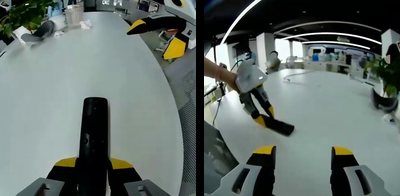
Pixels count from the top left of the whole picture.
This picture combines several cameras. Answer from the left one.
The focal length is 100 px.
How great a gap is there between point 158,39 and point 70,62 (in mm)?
3411

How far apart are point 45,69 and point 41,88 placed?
0.199 ft

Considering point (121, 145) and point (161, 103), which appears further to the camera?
point (161, 103)

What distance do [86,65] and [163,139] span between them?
0.22 metres

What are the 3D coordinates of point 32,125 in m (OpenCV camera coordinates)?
(-0.118, 0.046, 0.137)

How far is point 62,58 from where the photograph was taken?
9.17 inches

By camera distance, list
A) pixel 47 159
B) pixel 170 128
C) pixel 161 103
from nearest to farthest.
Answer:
1. pixel 47 159
2. pixel 170 128
3. pixel 161 103

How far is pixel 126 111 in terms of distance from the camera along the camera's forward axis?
153 mm

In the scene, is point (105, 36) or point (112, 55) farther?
point (105, 36)

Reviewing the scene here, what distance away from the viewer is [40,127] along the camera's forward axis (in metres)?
0.14

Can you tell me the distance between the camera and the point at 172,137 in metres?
0.13

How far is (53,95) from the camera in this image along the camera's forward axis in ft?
0.56

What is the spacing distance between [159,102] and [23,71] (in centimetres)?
36.5

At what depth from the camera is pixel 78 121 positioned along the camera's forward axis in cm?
14.4

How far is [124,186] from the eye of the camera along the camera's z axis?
0.156 ft

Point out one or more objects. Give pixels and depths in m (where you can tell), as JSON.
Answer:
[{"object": "long black remote control", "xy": [93, 143], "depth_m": 0.103}, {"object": "white table", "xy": [35, 107], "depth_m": 0.157}, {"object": "potted plant", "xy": [22, 13]}, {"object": "clear cup", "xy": [74, 12]}]

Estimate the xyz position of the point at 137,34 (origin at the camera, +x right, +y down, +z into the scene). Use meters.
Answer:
(0.186, -0.308, 0.359)

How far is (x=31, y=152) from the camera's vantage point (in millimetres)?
112
